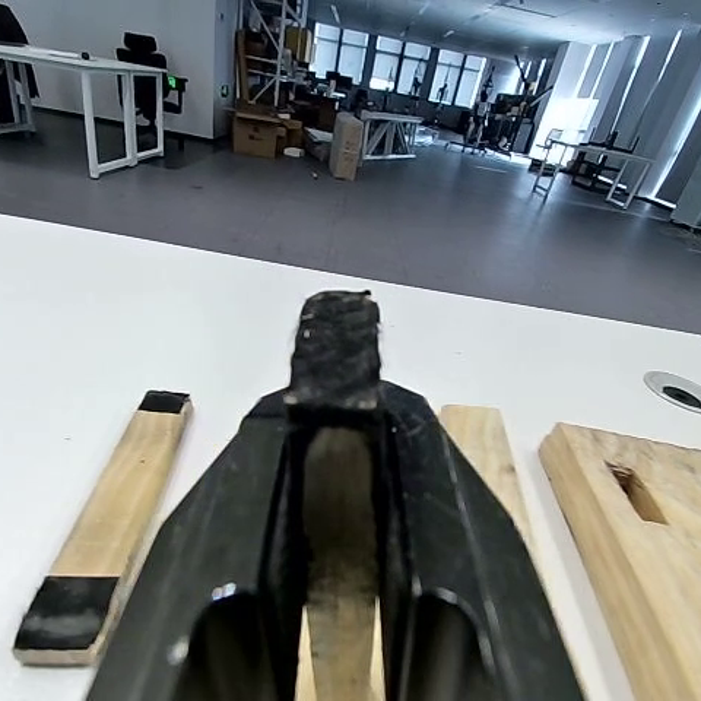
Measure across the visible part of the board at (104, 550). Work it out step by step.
Real span: about 11.1 cm
Edge pixels: (46, 665), (185, 395)
Apparent span = sqrt((185 - 46)^2 + (665 - 395)^2) = 304 px
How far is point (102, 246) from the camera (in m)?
0.355
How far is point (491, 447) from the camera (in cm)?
20.7
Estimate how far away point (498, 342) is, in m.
0.341
